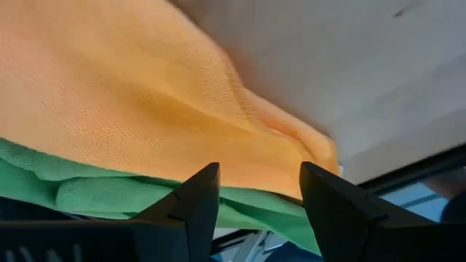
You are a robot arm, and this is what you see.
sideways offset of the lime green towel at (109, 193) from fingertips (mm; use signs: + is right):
-120
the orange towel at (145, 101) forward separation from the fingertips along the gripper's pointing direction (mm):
51
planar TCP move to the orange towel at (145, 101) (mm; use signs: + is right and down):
-67, -23
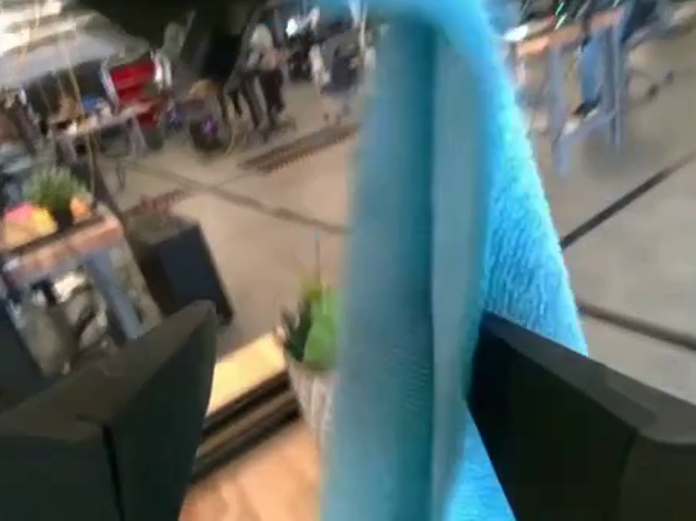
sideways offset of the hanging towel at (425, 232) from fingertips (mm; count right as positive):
+15
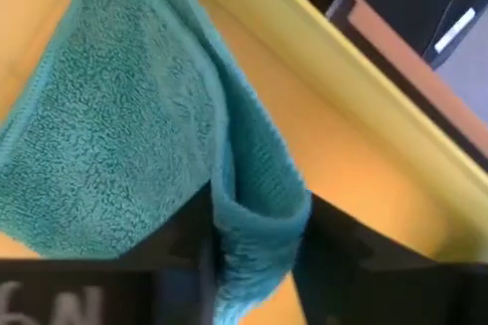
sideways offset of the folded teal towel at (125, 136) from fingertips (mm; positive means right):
-52
